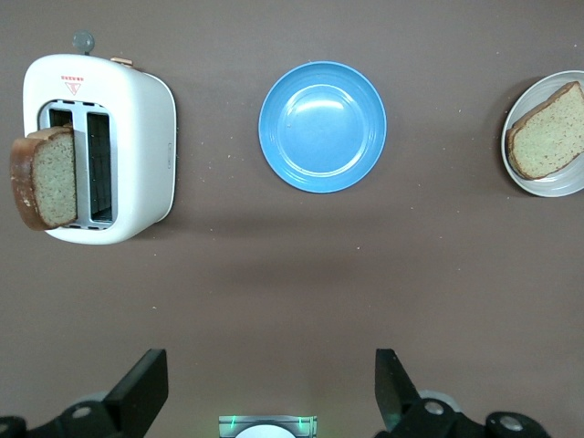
> Would advancing the gripper 0.1 m along its pointing direction leave the fingertips short of the point level with the toaster? Reply YES or NO.
YES.
> Is the straight-line separation between the slice and the gripper's fingertips at most 0.2 m? Reply YES or NO.
NO.
> Should the robot shift its gripper right or left to make more space between the gripper and the toaster?
right
> Should the gripper go down or up in the frame to narrow its gap to the toaster?
up
